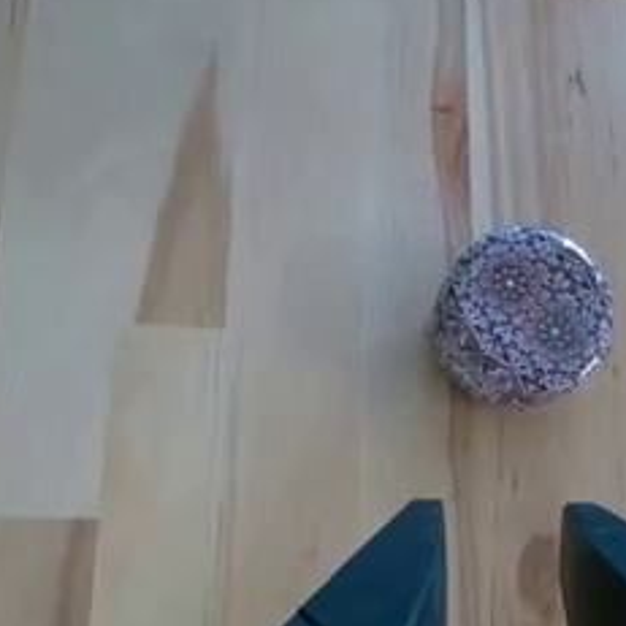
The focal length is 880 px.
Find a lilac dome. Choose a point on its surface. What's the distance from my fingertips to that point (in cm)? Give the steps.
Where the fingertips would meet: at (521, 534), depth ~ 10.9 cm
Lilac dome: at (521, 313), depth ~ 30.6 cm
Ahead = object depth - fingertip depth = 30.6 - 10.9 = 19.7 cm
Right of the fingertips ~ 1.9 cm
Down from the fingertips ~ -4.3 cm
Straight-line distance = sqrt(ahead**2 + right**2 + down**2) = sqrt(19.7**2 + 1.9**2 + (-4.3)**2) = 20.3 cm
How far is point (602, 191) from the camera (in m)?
0.372
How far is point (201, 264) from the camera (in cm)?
32.9
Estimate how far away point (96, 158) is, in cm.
33.1
